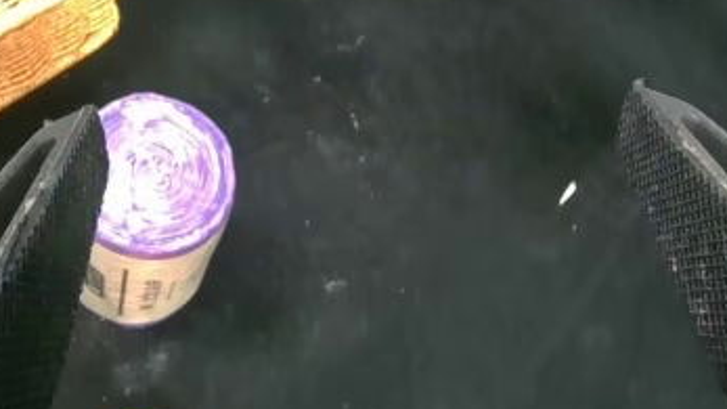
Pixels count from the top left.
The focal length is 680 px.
What distance is the point at x=321, y=311 from the camera at? Use a full sentence. From the lens, the point at x=321, y=311 is about 0.357 m away.
is the camera less than 0.2 m away from the point at x=353, y=296 no
Judge whether the point at x=577, y=366 lies more than 0.16 m away from the camera. yes
